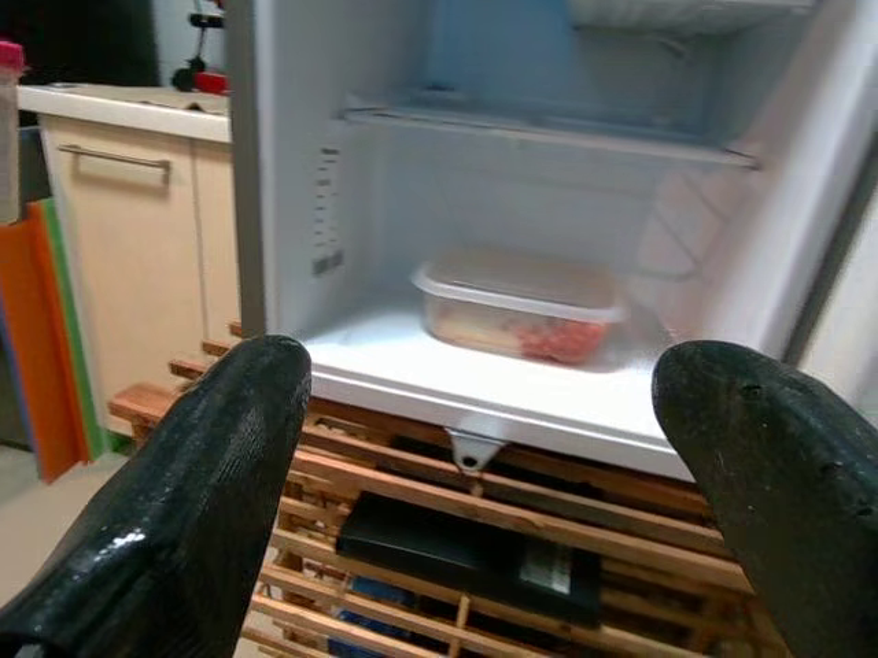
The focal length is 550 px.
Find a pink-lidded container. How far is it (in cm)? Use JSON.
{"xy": [519, 305], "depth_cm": 46.3}
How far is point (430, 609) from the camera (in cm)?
52.6
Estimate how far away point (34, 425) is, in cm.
110.4
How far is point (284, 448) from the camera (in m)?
0.086
